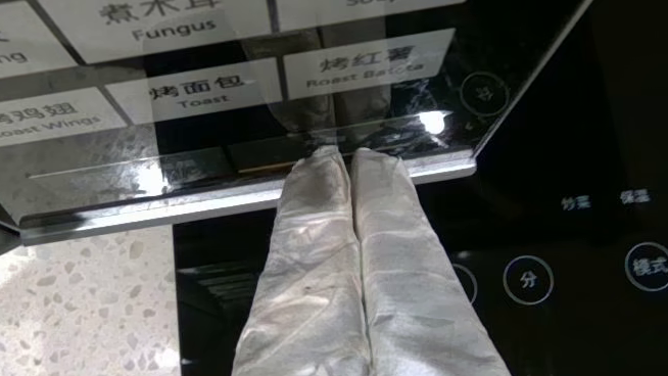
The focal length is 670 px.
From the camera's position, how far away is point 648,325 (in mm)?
167

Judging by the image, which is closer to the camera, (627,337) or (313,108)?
(313,108)

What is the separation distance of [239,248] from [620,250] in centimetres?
9.6

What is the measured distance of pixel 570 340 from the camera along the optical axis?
16.5 cm

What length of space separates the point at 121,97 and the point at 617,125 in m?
0.136

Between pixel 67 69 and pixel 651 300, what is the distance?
147 mm

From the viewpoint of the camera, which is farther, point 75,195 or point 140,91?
point 75,195

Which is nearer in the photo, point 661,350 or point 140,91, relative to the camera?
point 140,91

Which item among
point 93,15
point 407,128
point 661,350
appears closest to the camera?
point 93,15

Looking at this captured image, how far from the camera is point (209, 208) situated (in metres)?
0.149

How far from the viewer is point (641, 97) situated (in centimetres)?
18.1

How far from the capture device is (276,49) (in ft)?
0.275

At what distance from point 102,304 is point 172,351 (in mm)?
23

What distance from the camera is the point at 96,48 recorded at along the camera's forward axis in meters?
0.076

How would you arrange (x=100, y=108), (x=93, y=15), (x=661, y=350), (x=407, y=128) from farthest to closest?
(x=661, y=350)
(x=407, y=128)
(x=100, y=108)
(x=93, y=15)

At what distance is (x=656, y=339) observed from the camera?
166mm

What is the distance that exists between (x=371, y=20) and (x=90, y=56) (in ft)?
0.110

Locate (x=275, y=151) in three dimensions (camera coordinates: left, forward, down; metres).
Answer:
(0.011, 0.125, -0.007)

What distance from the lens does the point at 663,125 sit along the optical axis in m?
0.179

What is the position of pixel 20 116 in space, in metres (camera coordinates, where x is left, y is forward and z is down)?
(0.044, 0.090, -0.010)

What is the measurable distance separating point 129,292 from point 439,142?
3.69 inches

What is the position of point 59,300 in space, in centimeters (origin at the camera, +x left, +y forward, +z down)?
(7.4, 17.4, 3.1)

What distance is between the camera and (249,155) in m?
0.123
